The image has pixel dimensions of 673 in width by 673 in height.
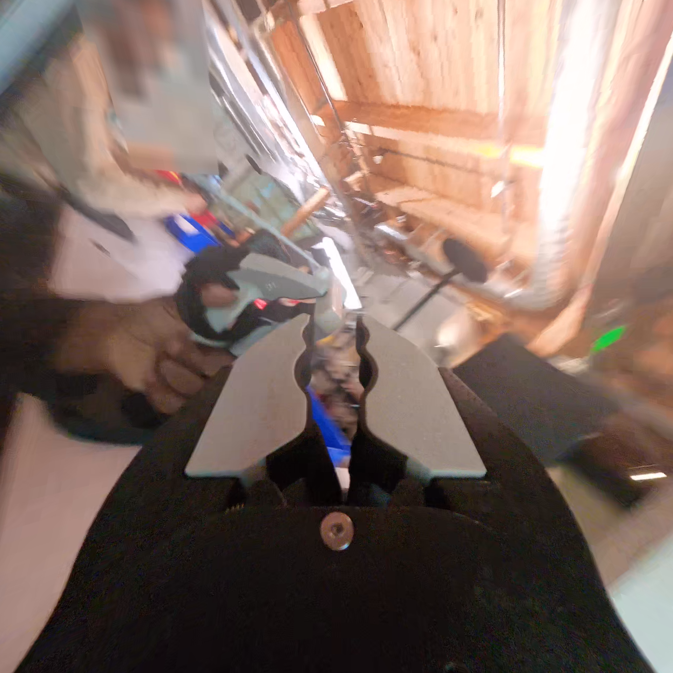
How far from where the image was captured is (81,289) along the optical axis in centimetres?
45.3

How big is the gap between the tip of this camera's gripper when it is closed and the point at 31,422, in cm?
30.4

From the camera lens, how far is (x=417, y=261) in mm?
4973

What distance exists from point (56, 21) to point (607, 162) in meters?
2.883

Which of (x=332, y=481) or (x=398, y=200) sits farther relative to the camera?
(x=398, y=200)

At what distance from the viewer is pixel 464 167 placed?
3491 millimetres

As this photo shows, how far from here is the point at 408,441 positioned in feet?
0.230

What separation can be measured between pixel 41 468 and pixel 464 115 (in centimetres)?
385.3

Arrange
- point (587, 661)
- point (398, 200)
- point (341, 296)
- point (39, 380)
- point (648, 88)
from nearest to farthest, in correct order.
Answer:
point (587, 661), point (341, 296), point (39, 380), point (648, 88), point (398, 200)

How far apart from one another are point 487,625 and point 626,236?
8.790 ft

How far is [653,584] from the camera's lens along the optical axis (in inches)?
116.74

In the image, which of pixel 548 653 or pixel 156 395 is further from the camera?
pixel 156 395

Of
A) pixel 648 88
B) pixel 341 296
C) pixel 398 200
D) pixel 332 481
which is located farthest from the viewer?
pixel 398 200

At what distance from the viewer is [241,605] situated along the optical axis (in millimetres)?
41

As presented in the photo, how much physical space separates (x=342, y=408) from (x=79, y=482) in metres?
3.111

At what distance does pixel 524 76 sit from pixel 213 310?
11.040ft

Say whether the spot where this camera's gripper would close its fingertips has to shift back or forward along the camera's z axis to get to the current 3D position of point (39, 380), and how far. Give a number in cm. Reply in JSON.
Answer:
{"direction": "forward", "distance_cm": 9.5}

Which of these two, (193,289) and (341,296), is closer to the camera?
(341,296)

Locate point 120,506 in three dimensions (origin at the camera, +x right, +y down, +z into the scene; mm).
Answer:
(-43, 34, 57)

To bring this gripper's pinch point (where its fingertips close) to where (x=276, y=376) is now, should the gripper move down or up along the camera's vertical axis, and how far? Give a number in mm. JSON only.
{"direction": "down", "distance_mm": 21}

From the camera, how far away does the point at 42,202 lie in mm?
673

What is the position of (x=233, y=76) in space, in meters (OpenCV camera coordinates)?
(-1.751, -4.415, 4.789)

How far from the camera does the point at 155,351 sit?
0.191 meters

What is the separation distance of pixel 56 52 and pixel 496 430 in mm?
584

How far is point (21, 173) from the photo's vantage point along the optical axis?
27.52 inches

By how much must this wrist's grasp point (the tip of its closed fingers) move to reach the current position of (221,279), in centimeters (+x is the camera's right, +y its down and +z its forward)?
(-6.8, -2.6, 2.3)

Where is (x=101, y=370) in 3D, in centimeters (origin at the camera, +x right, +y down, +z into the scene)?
(-19.6, 2.8, 23.5)
